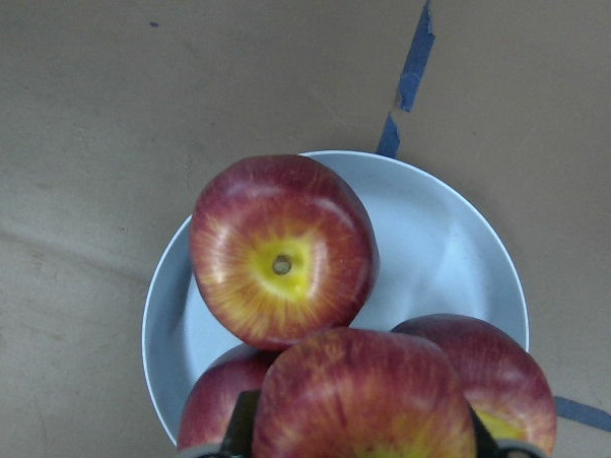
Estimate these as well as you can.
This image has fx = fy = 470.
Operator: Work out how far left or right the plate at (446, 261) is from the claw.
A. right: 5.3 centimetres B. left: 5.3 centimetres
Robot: A
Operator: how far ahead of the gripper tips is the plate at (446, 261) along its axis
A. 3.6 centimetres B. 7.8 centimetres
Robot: B
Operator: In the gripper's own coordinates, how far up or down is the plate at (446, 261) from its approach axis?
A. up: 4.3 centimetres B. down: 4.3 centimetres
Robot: A
